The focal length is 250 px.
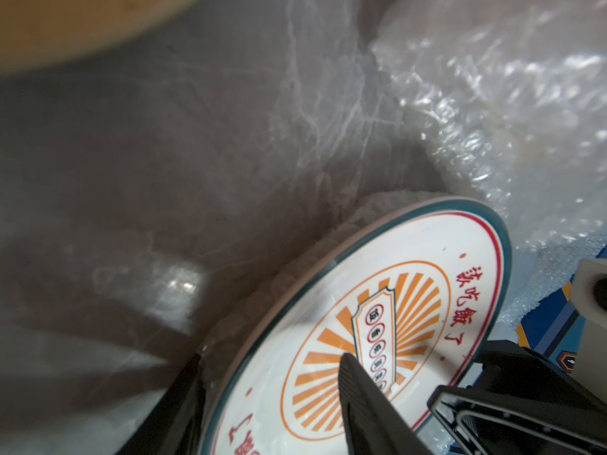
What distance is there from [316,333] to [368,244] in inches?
1.50

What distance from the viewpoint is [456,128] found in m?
0.092

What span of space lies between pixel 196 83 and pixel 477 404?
199 mm

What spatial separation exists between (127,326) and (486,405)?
7.20 inches

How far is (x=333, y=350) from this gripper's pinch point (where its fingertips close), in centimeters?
3.1

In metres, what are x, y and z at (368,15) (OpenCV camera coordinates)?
(0.018, -0.056, 0.073)

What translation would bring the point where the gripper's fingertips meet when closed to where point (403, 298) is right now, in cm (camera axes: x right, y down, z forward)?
(5.9, -1.7, 3.6)

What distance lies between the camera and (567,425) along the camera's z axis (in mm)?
143

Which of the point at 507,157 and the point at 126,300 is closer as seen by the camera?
the point at 126,300

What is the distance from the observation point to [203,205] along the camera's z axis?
68 mm

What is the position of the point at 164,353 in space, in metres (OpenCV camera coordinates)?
(-0.046, 0.039, 0.080)

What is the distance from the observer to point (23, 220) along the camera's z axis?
45 millimetres

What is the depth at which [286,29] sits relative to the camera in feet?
0.206

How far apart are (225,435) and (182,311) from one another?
0.042m

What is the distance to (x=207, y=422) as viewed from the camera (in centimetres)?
7.5

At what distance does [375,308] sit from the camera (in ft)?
0.401

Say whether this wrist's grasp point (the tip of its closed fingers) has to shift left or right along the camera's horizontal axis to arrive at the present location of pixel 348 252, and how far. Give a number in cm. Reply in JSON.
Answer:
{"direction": "right", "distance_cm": 2.5}

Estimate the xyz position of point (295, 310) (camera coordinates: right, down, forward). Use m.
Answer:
(-0.003, 0.025, 0.082)

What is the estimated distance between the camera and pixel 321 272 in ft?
0.266

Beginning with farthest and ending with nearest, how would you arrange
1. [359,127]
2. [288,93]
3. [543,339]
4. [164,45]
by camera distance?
[543,339]
[359,127]
[288,93]
[164,45]

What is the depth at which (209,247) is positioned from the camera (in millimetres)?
75

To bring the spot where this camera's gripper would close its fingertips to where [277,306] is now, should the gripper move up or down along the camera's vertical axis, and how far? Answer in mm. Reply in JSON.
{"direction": "up", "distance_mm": 26}

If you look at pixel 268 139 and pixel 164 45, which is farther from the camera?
pixel 268 139

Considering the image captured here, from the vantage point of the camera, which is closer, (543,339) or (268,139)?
(268,139)

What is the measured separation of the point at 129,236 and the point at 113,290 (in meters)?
0.015

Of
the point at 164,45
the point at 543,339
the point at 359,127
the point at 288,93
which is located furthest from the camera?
the point at 543,339

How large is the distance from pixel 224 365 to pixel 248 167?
0.060 metres
